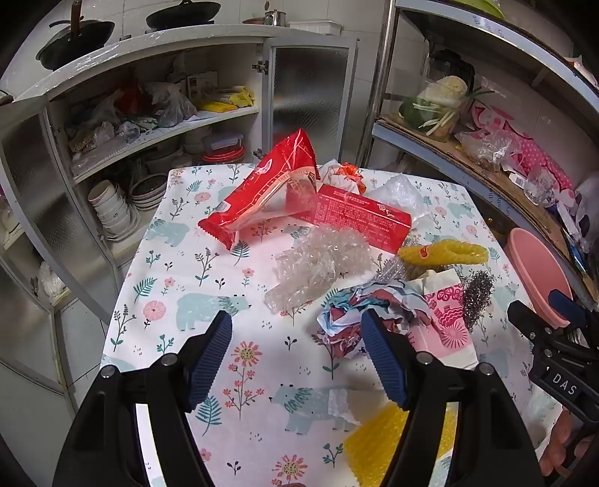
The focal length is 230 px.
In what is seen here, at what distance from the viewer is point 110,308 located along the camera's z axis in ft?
1.980

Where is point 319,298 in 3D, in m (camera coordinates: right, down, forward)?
(0.018, 0.038, 0.199)

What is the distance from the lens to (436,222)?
0.288 meters

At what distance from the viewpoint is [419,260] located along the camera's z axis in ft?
0.601

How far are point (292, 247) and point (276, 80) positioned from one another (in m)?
0.772

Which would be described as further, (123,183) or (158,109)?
(123,183)

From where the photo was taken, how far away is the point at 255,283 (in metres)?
0.202

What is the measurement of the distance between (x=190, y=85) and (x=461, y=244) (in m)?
1.228

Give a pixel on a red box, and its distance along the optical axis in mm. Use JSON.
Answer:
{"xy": [359, 219], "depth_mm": 229}

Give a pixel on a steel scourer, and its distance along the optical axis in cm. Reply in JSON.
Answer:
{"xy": [477, 296], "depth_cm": 15.4}

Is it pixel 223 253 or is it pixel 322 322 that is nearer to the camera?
pixel 322 322

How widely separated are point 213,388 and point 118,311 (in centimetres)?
11.4

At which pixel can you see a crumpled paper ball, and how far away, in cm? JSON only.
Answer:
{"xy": [350, 308], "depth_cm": 14.1}

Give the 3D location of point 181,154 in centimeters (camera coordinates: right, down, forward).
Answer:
(-56.1, -47.9, 92.7)

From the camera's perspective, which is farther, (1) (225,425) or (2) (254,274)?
(2) (254,274)

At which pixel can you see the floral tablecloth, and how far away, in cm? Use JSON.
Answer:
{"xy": [180, 270], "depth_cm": 20.3}

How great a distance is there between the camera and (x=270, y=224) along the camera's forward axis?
253 mm

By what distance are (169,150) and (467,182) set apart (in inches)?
47.57

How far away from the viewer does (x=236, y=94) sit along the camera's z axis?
29.29 inches

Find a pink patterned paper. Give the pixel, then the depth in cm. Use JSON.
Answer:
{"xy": [449, 315], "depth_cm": 14.6}

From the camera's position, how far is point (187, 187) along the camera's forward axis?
288 mm

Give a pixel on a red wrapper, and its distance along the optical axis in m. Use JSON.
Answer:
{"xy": [262, 195], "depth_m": 0.180}

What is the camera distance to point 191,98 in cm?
85.2
